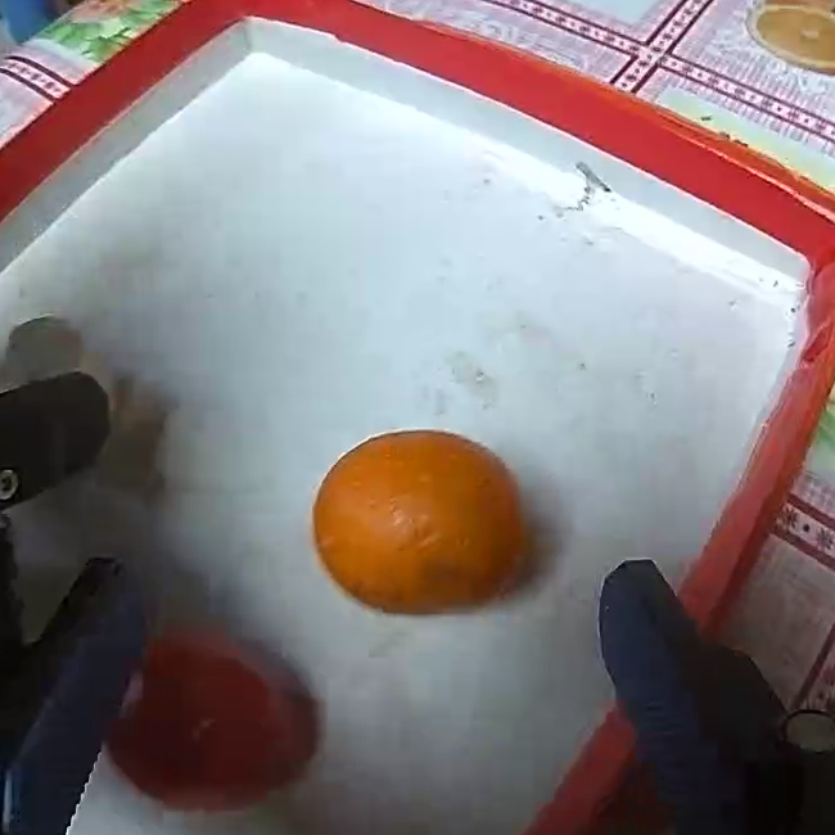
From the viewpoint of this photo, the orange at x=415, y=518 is 12.2 cm away.
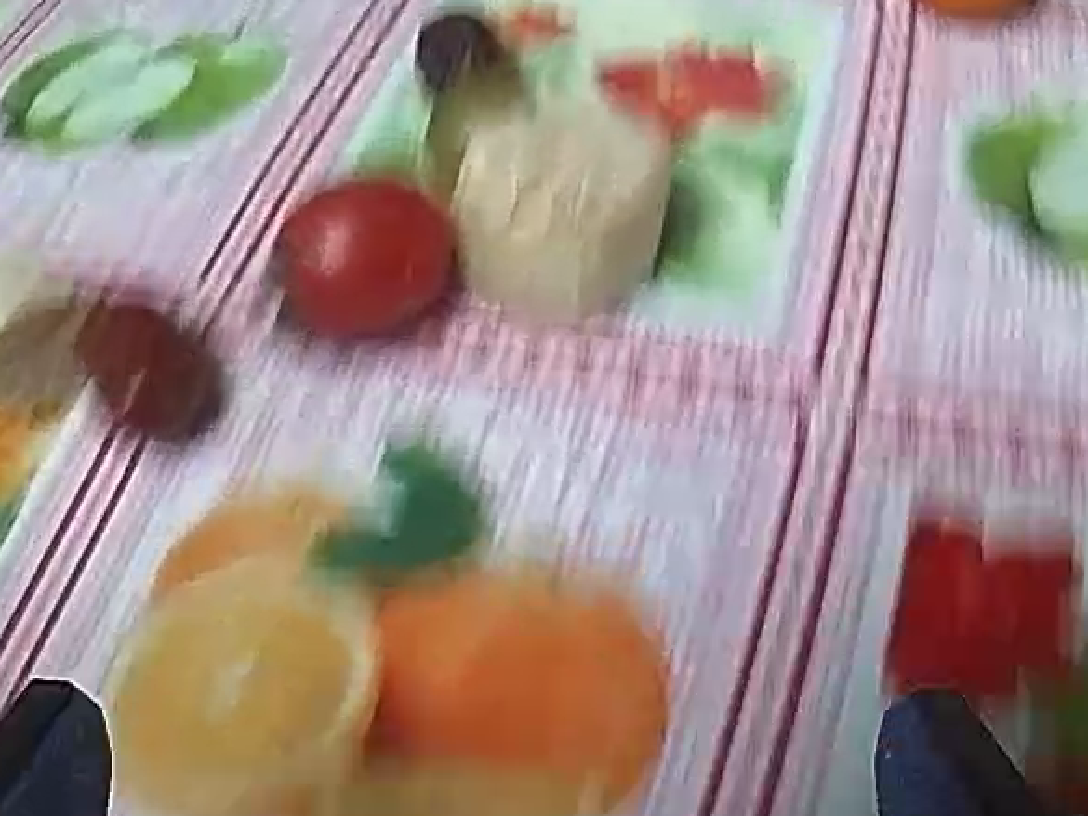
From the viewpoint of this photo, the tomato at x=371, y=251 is 18.9 cm away.
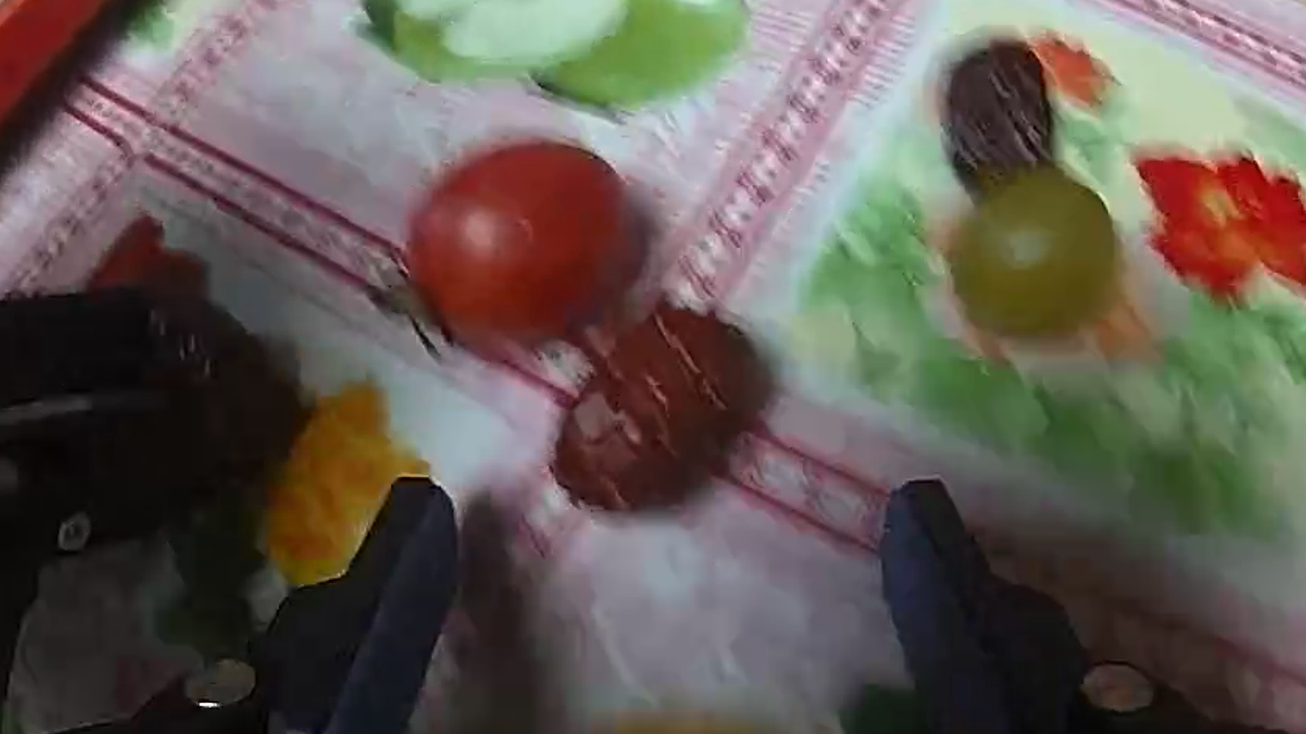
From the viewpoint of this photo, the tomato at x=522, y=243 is 12.7 cm away.
